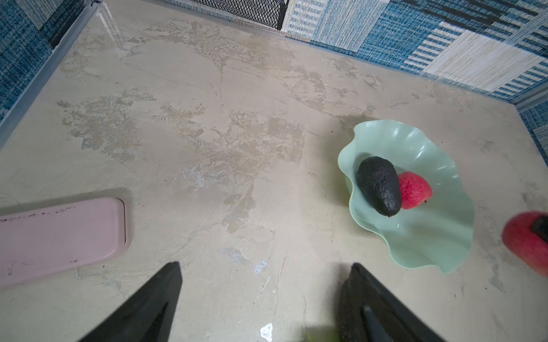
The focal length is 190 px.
Please report the distance between the lens and the spot at (225, 103). Use millimetres. 357 mm
What's the camera's distance to the spot at (461, 154)? Use millimetres. 444 mm
How much distance lies between the spot at (225, 103) and the spot at (438, 78), point to point? Use millimetres. 641 mm
Camera distance of the spot at (154, 92)? Use millimetres. 334 mm
What's the range from the camera to the spot at (86, 157)? Use millimetres. 273 mm
